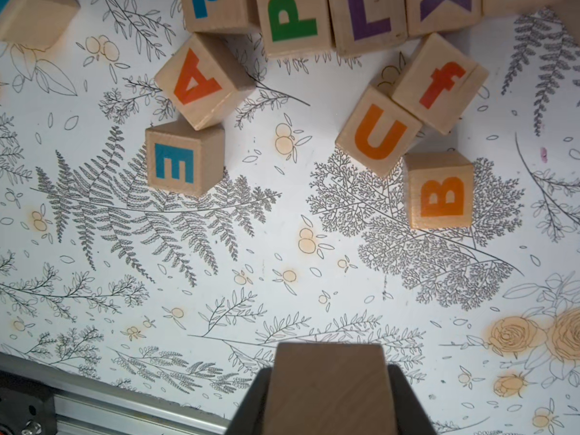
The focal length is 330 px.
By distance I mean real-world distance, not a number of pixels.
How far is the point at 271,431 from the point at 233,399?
21.9 cm

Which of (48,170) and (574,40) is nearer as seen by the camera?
(574,40)

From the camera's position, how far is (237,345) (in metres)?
0.247

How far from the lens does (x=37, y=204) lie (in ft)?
0.774

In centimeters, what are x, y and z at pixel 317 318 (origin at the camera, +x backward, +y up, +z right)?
(-22.4, -6.3, 2.0)

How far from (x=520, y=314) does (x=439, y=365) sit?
6.1cm

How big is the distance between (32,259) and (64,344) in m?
0.071

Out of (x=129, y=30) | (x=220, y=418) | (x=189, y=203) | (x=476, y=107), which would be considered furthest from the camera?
(x=220, y=418)

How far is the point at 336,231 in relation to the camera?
19.8cm

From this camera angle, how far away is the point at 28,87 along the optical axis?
20.6 cm

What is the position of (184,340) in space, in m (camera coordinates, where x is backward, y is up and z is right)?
(-0.255, -0.084, -0.076)

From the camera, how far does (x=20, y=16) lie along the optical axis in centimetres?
16.3

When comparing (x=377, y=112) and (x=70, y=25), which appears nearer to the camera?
(x=377, y=112)

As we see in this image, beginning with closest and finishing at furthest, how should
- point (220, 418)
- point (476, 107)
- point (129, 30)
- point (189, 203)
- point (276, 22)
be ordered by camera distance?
point (276, 22) < point (476, 107) < point (129, 30) < point (189, 203) < point (220, 418)

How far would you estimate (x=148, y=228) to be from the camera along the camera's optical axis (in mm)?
225

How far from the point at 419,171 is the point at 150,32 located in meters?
0.157

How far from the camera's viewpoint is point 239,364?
9.96 inches

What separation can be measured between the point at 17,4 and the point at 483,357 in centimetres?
31.3

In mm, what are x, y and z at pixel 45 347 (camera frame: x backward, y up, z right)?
(-288, -96, -193)

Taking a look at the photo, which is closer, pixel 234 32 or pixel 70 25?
pixel 234 32

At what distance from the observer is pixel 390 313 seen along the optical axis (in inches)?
8.30

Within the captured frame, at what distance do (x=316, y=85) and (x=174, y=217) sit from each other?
0.119 meters

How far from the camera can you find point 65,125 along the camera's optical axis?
21.0cm
